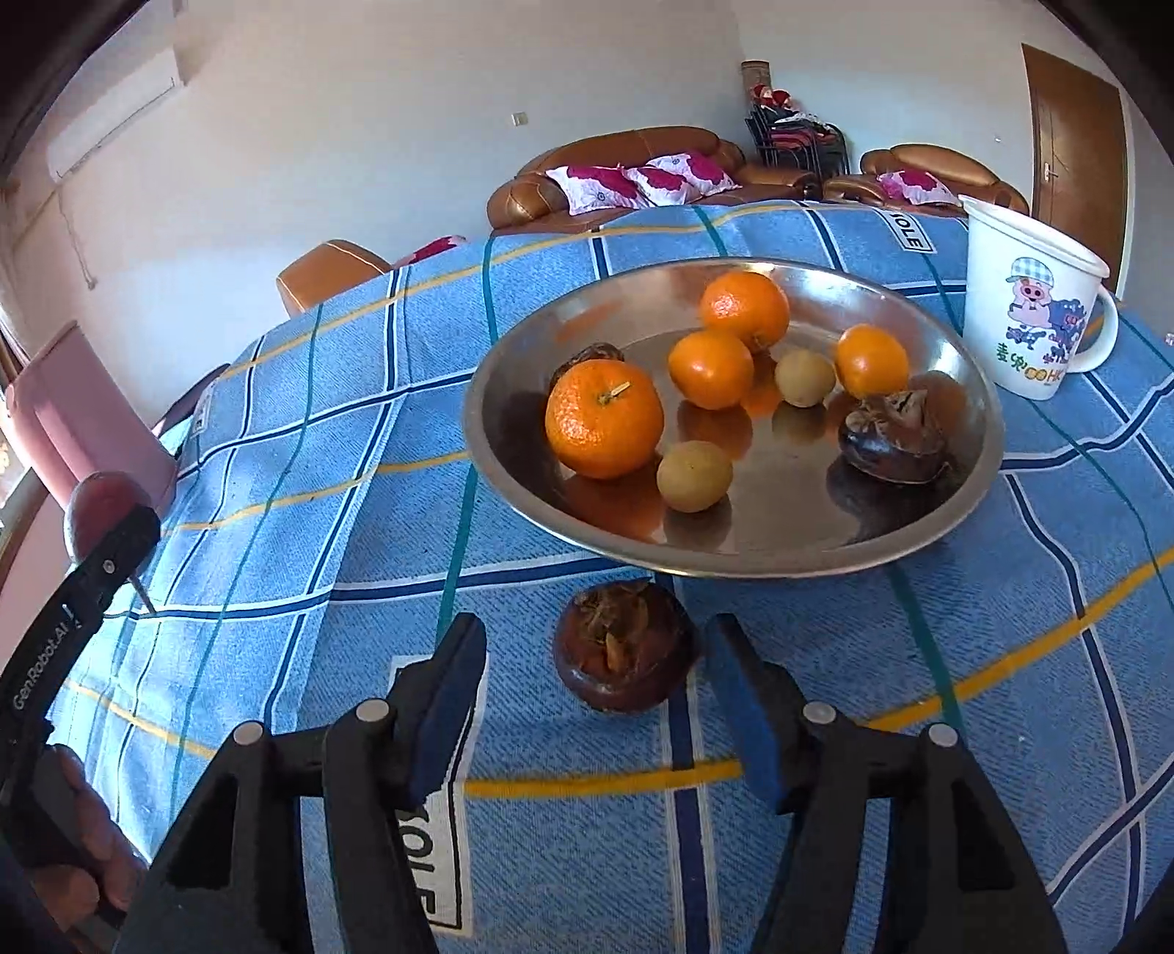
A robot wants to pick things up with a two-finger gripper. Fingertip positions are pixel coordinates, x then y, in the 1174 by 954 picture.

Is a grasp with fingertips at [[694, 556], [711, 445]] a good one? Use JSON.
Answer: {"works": true}

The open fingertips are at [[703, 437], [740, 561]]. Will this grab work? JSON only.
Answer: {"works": true}

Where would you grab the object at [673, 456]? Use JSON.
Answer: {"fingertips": [[618, 542], [760, 451]]}

